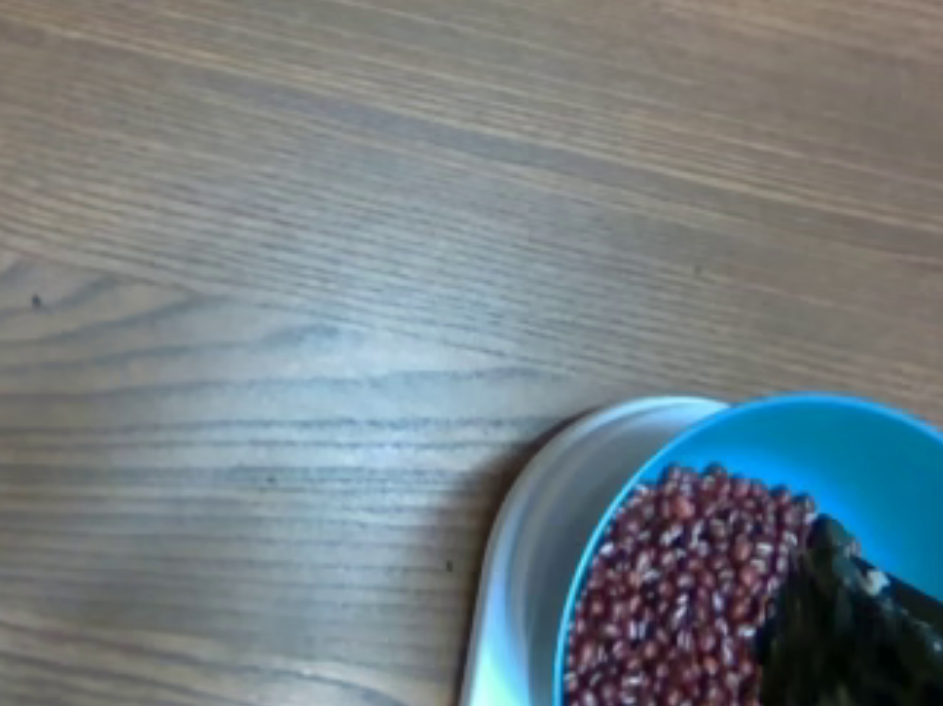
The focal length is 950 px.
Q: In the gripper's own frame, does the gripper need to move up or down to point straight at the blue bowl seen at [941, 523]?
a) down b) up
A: a)
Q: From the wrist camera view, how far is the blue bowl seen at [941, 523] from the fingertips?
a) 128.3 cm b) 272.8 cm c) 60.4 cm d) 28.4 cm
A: d)
